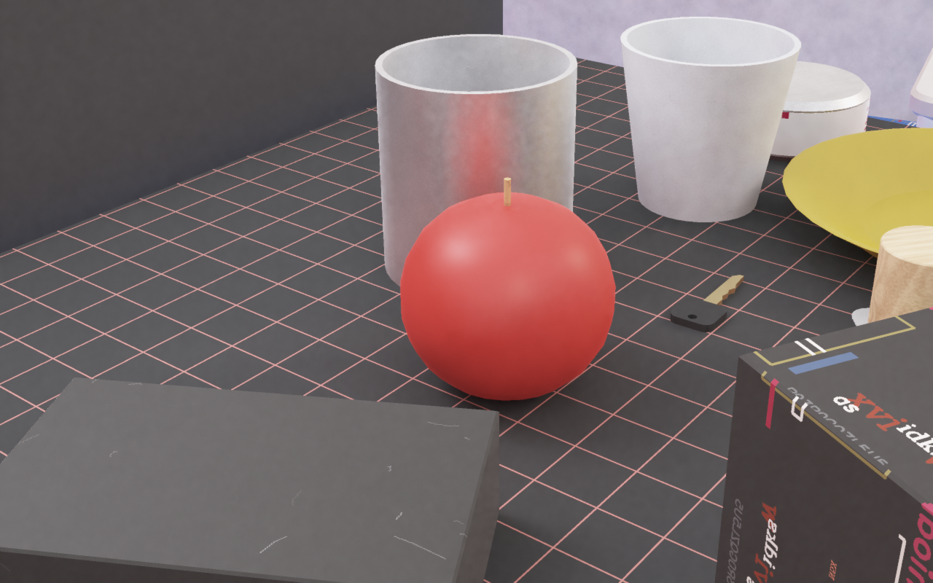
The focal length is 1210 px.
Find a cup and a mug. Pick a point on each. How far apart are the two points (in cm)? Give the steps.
Cup: at (705, 111), depth ≈ 57.1 cm
Mug: at (470, 128), depth ≈ 49.5 cm
Offset across the image ≈ 11.2 cm
Depth offset = 57.1 − 49.5 = 7.6 cm
Distance = √(offset across the image² + depth offset²) = √(11.2² + 7.6²) = 13.5 cm
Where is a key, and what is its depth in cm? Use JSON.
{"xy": [705, 309], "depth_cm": 51.9}
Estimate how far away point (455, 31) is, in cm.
86.1
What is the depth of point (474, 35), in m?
0.564
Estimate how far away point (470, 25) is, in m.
0.873
